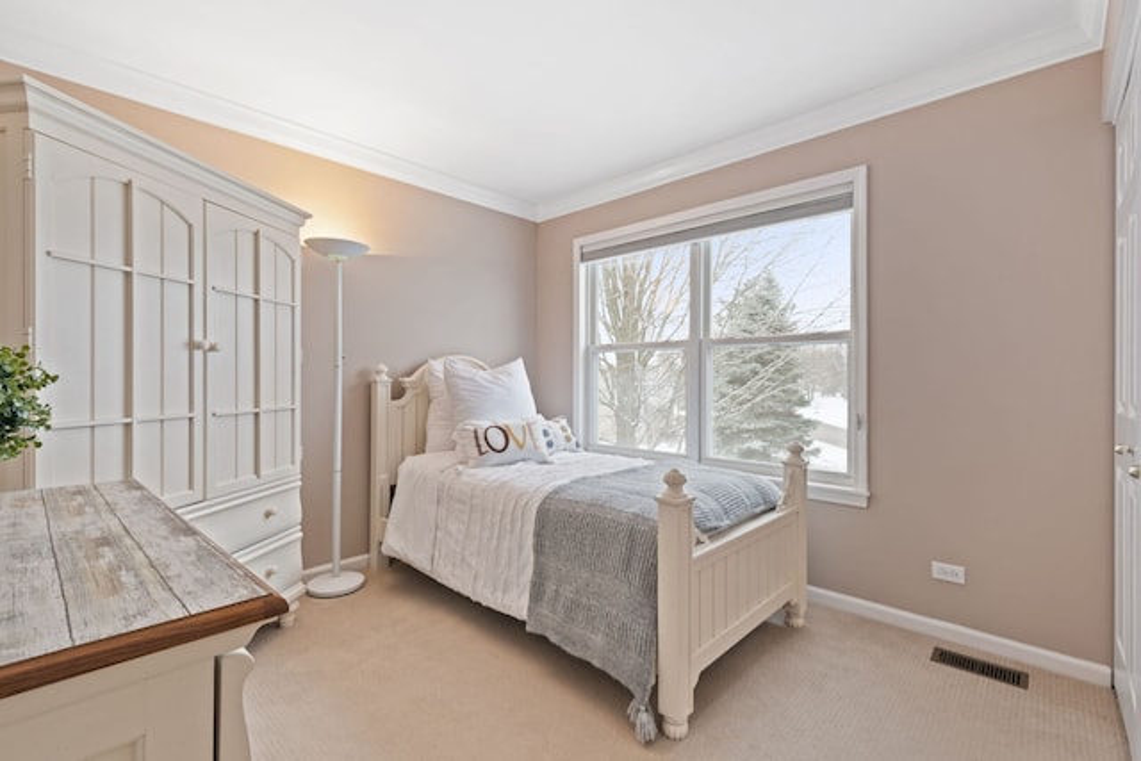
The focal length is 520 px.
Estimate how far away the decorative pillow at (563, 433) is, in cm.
319.5
